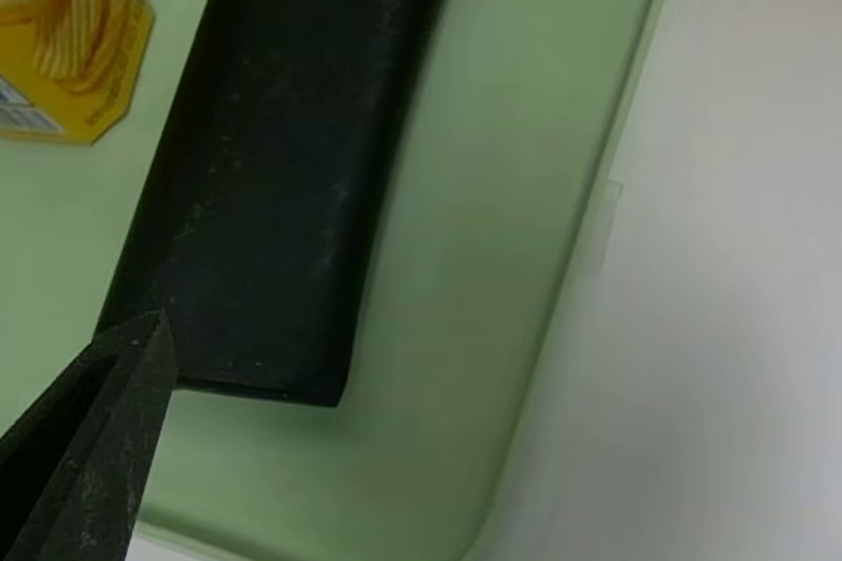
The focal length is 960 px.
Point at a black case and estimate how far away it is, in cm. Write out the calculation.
Pixel: (245, 258)
Opposite edges: (178, 93), (395, 151)
Apparent size = sqrt((395 - 178)^2 + (151 - 93)^2) = 225 px
Real size: about 6.5 cm
Distance from the camera = focal length * real size / apparent size = 960 * 6.5 / 225 = 27.7 cm
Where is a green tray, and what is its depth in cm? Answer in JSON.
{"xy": [336, 498], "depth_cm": 27.4}
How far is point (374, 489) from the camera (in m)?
0.27
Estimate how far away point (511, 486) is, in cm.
26.7
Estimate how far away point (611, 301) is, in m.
0.28
